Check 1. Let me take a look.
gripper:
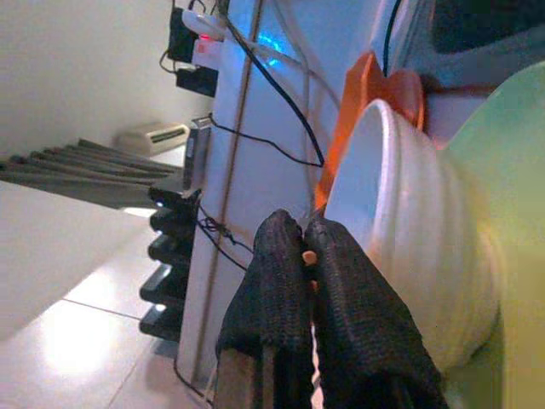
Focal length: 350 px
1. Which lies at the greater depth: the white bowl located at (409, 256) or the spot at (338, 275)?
The white bowl located at (409, 256) is further.
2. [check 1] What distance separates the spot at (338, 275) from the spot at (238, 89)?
roughly 463 mm
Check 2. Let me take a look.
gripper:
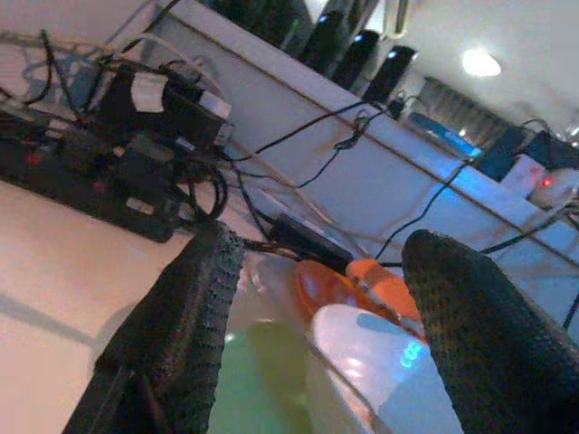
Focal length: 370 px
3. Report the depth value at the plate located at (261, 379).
About 227 mm.
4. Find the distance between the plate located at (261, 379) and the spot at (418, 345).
About 125 mm, straight-line.
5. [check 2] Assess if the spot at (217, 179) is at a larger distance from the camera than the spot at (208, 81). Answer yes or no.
no
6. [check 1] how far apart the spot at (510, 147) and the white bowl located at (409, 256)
Estimated: 65 mm.
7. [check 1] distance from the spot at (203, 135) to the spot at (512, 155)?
About 425 mm.
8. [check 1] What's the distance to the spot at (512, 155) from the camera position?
Estimated at 129 mm.
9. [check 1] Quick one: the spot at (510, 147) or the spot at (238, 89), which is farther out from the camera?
The spot at (238, 89) is further.
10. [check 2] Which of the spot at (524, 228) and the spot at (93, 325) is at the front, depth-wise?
That's the spot at (93, 325).
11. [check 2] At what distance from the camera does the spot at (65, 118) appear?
About 444 mm from the camera.
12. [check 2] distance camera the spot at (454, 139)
Somewhere near 473 mm.
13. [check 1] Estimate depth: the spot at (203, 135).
Approximately 497 mm.
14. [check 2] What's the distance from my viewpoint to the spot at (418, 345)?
That's 275 mm.
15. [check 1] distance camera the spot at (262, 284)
I'd say 68 mm.
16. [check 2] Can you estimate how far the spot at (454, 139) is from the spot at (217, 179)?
About 309 mm, straight-line.
